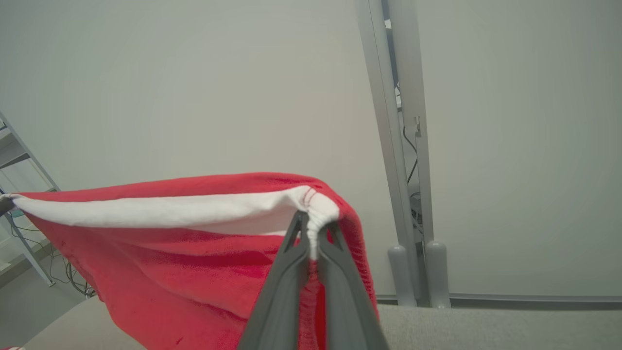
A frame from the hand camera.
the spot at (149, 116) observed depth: 459 mm
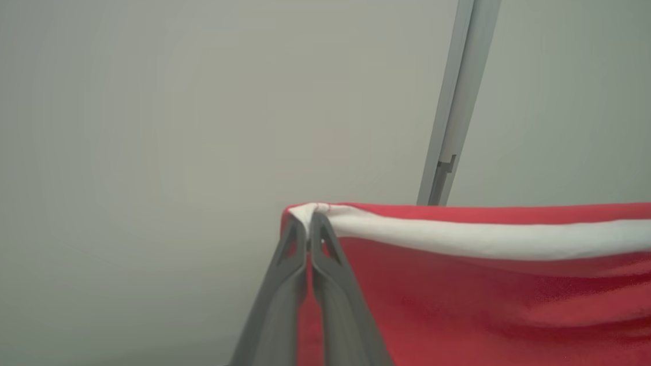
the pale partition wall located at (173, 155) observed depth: 327 mm
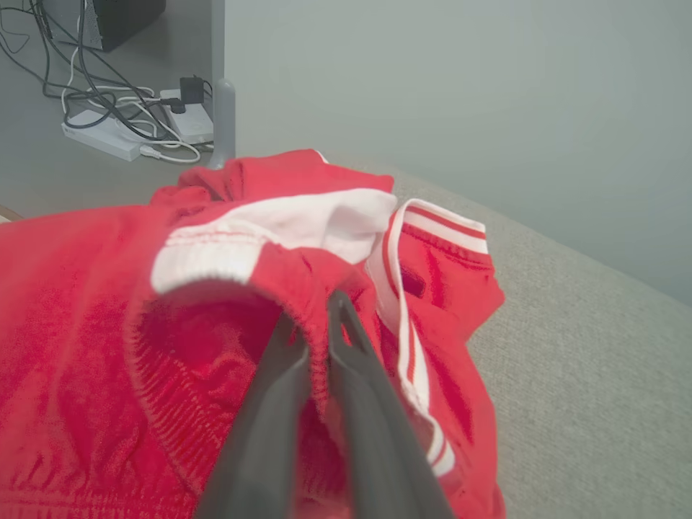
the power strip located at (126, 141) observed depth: 817 mm
